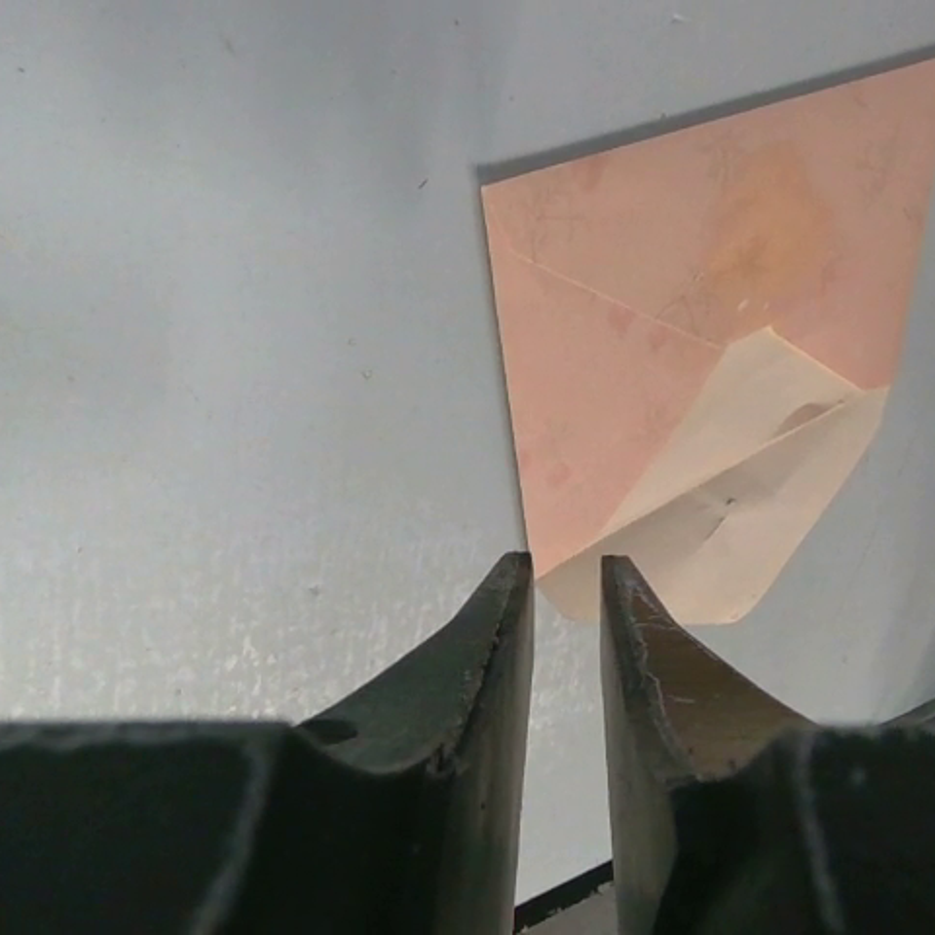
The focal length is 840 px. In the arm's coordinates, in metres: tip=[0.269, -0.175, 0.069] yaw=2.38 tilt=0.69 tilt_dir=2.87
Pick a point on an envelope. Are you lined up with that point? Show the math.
Envelope: pixel (676, 351)
Where the gripper would land, going straight down: (407, 436)
Gap right in the image ≈ 0.081 m
Gap up in the image ≈ -0.001 m
Image right, in the arm's axes = (cos(yaw), sin(yaw)) = (cos(2.38), sin(2.38)) = (-0.724, 0.690)
Image up, in the arm's axes = (-sin(yaw), cos(yaw)) = (-0.690, -0.724)
Move = gap right × image right + gap up × image up = 0.081 × (-0.724, 0.690) + (-0.001) × (-0.690, -0.724) = (-0.058, 0.057) m
Target = tip + move = (0.269, -0.175) + (-0.058, 0.057) = (0.211, -0.118) m
Length of the move = √((-0.058)² + 0.057²) = 0.081 m
Lined up (within 0.02 m)? 0.081 ≥ 0.02, so no
